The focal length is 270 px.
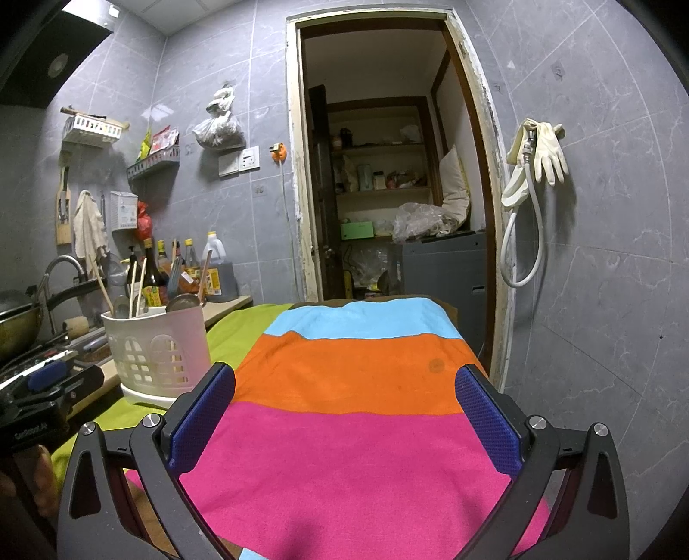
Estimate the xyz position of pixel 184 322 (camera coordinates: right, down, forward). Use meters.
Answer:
(-0.173, 0.039, 0.254)

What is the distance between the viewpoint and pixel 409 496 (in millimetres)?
142

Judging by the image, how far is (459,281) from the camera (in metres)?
1.219

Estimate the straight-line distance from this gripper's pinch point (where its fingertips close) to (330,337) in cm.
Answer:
33.4

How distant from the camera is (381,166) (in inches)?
79.87

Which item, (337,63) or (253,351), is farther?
(337,63)

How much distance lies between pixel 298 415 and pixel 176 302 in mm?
184

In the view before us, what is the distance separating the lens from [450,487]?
0.465ft

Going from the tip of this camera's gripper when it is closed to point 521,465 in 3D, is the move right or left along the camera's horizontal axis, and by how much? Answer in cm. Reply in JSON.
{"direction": "right", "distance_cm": 5.1}

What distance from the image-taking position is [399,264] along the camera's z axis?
130.9cm

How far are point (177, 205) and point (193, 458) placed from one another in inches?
44.59

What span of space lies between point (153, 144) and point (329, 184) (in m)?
1.102

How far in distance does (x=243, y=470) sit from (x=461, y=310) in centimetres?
127.0

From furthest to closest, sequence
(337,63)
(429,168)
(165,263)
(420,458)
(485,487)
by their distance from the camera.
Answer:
(429,168) > (337,63) > (165,263) > (420,458) > (485,487)

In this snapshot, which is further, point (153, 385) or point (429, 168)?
point (429, 168)

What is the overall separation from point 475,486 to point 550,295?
83.2 centimetres

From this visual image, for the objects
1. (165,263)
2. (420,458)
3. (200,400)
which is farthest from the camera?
(165,263)

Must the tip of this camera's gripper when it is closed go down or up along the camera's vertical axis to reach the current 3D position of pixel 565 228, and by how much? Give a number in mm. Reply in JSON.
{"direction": "up", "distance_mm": 214}

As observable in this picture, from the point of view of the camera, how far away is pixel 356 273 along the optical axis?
2173 mm

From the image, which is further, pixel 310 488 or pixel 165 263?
pixel 165 263

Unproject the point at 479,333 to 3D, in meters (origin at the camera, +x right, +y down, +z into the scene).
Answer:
(0.732, 0.243, 1.257)

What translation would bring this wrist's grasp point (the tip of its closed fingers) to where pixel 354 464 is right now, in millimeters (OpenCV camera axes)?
(9, 109, 55)

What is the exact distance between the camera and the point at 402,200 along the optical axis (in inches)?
81.56

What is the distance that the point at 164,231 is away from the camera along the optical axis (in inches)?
37.03

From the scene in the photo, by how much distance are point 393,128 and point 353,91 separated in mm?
470

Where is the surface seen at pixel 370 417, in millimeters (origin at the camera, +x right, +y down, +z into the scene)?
(29, 132, 246)

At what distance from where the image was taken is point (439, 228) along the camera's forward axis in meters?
1.256
